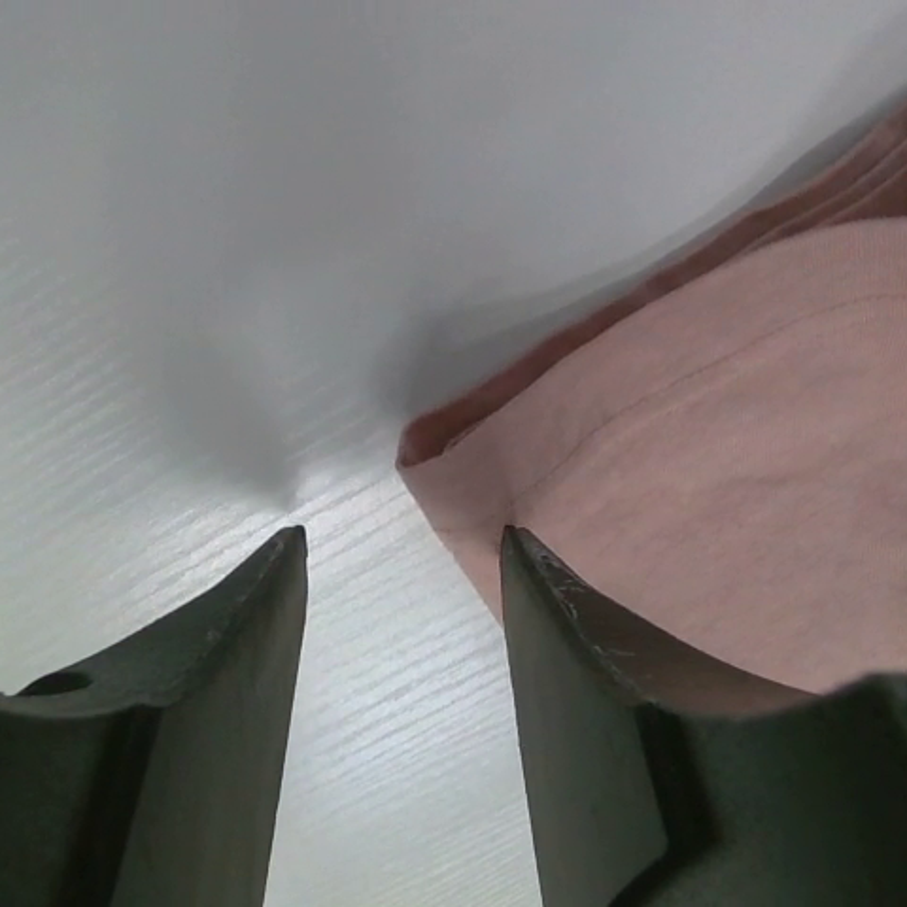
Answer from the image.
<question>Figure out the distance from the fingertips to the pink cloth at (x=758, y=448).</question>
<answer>The straight-line distance between the gripper tips and the pink cloth at (x=758, y=448) is 8.9 centimetres.</answer>
